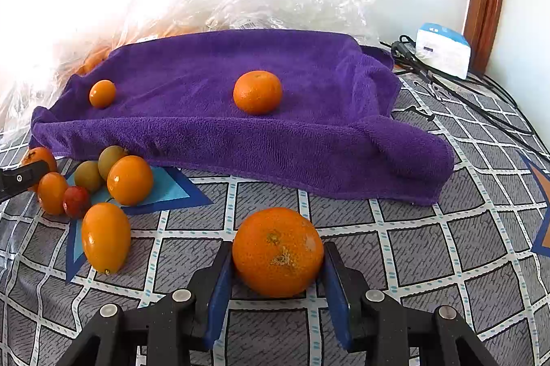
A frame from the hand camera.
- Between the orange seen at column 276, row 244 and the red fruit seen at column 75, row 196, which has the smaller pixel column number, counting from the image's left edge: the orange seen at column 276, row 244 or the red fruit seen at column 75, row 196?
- The red fruit.
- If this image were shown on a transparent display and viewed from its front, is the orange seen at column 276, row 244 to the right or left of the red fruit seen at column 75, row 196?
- Right.
